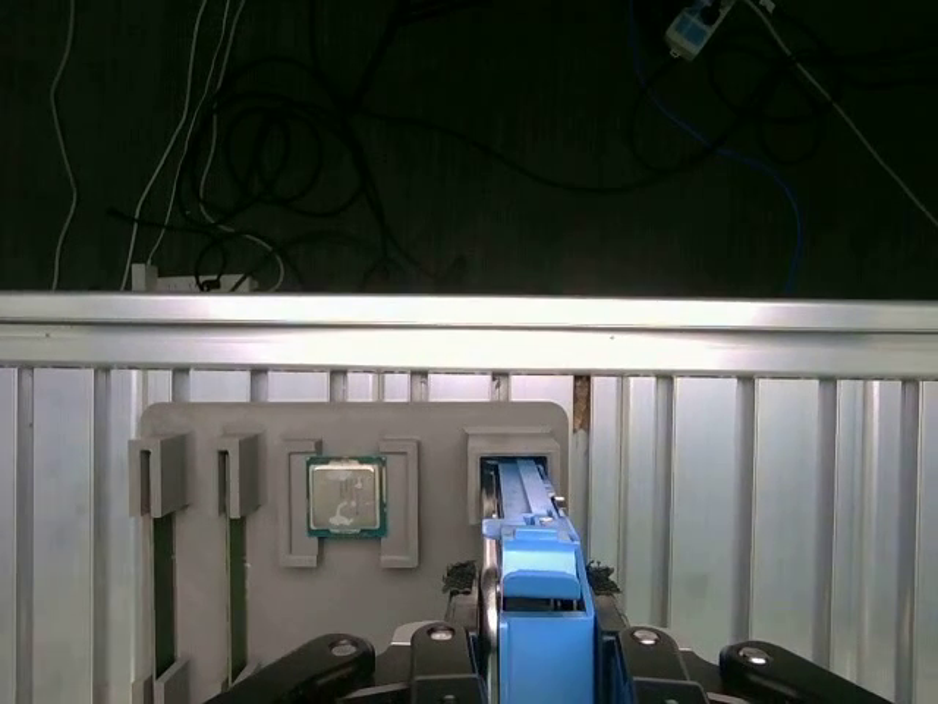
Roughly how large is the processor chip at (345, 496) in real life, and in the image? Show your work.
Real span ≈ 3.7 cm
Edge pixels: (345, 457), (347, 536)
Apparent span = √((347 − 345)² + (536 − 457)²) = 79 px
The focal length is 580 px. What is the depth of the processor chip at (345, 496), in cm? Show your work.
Depth = focal length × real span / apparent span = 580 × 3.7 / 79 = 27.2 cm
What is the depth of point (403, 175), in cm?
111.7
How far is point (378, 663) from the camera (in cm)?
11.0
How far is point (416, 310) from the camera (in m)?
0.28
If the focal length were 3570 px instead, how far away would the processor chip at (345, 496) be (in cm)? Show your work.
Depth = focal length × real span / apparent span = 3570 × 3.7 / 79 = 167.2 cm
